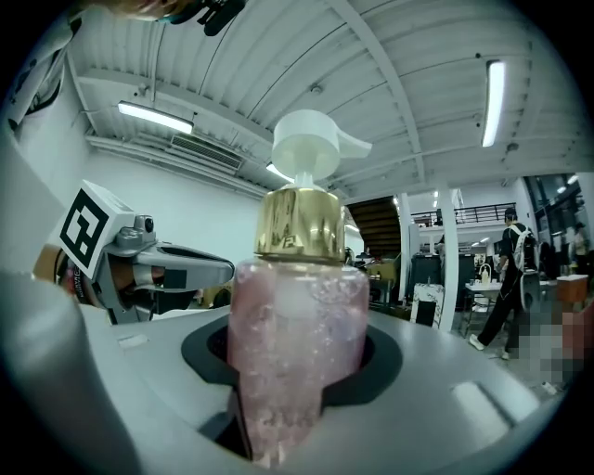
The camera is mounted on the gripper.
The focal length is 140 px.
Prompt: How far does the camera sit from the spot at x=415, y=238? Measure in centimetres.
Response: 288.2 centimetres from the camera.

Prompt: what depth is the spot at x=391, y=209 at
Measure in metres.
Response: It's 3.072 metres away.

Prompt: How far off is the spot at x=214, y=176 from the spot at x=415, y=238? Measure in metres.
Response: roughly 4.652 metres

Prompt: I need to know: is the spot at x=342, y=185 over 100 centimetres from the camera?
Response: yes

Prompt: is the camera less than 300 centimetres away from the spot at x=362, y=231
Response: no

